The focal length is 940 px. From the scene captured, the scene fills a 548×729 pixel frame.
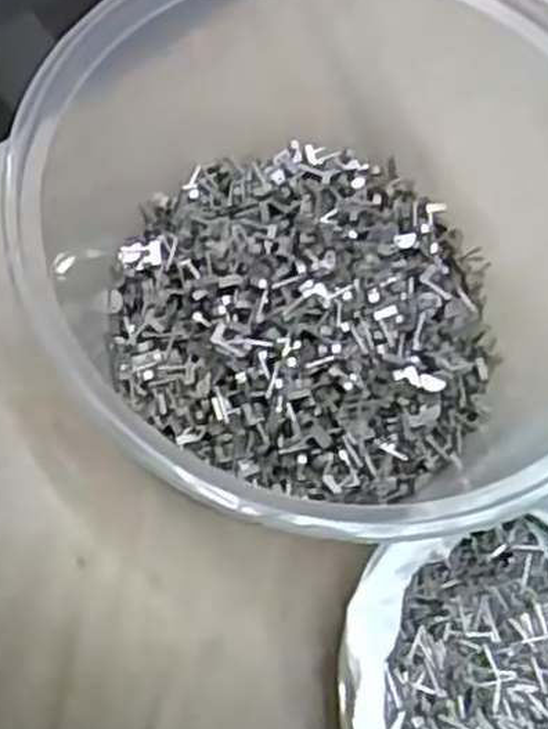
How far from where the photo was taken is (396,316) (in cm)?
24.8

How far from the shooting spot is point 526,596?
23.9cm

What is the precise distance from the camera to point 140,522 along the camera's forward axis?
0.239m

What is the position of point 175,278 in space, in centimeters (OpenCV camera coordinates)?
(-2.7, -2.3, 25.2)

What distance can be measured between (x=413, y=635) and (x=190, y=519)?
2.48 inches

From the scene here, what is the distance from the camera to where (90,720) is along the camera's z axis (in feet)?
0.706

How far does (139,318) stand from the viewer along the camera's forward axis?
0.253 meters

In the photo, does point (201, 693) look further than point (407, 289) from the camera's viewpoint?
No

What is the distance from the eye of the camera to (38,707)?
0.215 m

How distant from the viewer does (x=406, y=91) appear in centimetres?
26.5

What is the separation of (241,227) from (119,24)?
6.1cm

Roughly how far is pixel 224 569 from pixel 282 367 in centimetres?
5.4

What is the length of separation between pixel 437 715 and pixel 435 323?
3.89 inches

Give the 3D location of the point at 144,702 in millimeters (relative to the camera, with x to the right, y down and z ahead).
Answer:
(-31, 81, 219)

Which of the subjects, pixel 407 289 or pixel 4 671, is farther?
pixel 407 289

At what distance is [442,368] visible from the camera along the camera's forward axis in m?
0.249

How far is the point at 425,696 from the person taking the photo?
22.5 centimetres

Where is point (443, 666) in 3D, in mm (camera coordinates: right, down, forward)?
(41, 74, 230)

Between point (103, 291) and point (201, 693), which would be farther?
point (103, 291)

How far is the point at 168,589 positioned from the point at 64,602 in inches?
1.02

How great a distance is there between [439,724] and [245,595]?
2.17 inches
